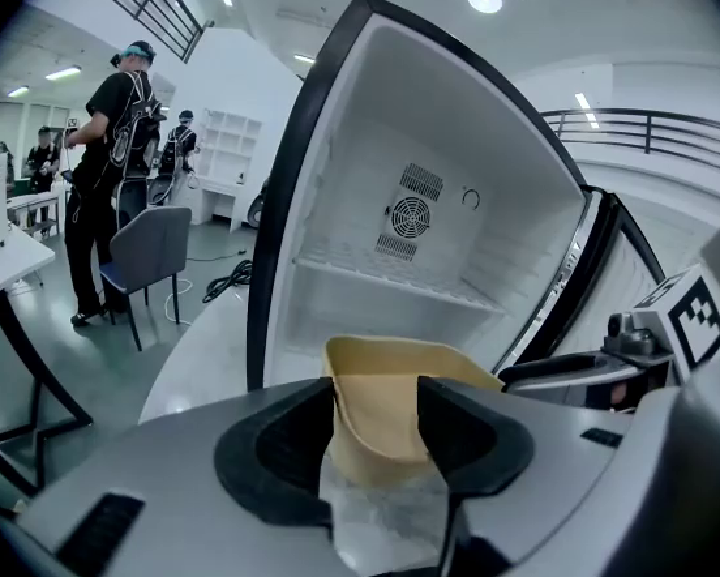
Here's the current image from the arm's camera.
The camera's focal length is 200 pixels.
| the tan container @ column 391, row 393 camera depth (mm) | 142 |
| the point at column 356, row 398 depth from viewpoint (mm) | 133 |
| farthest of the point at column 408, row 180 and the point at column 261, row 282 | point at column 408, row 180 |
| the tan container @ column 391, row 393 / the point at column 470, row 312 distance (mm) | 319 |
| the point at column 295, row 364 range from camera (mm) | 285 |
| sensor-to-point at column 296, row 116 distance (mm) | 112 |
